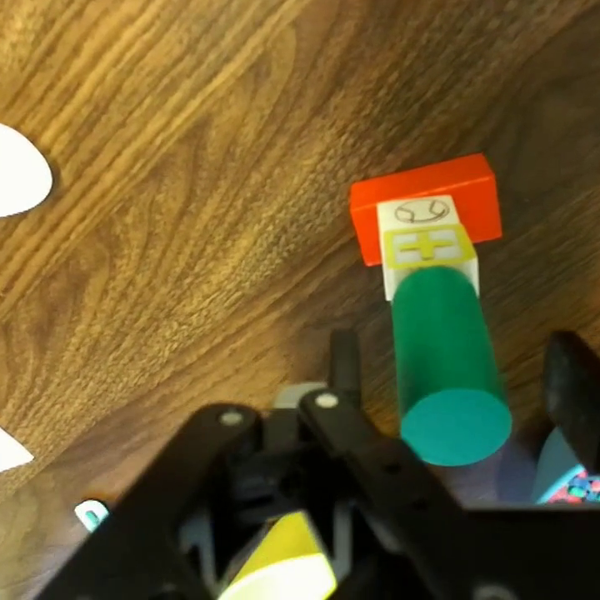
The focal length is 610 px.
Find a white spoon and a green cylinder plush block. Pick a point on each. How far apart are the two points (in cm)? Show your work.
White spoon: pixel (3, 177), depth ≈ 26.8 cm
Green cylinder plush block: pixel (452, 392), depth ≈ 15.0 cm
Difference across the image ≈ 19.1 cm
Depth difference = 26.8 - 15.0 = 11.8 cm
Straight-line distance = sqrt(difference across the image^2 + depth difference^2) = sqrt(19.1^2 + 11.8^2) = 22.5 cm
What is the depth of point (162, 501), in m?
0.094
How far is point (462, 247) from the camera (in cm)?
20.6
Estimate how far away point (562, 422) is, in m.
0.153
